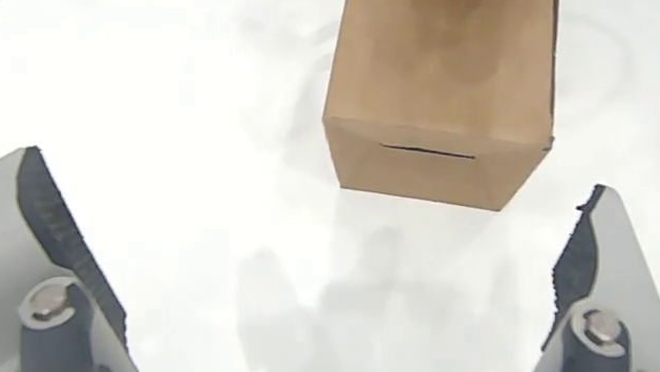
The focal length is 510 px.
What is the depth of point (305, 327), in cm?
23.3
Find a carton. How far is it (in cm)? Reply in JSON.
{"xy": [442, 76], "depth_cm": 18.3}
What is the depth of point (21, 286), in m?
0.076
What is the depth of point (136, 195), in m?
0.264
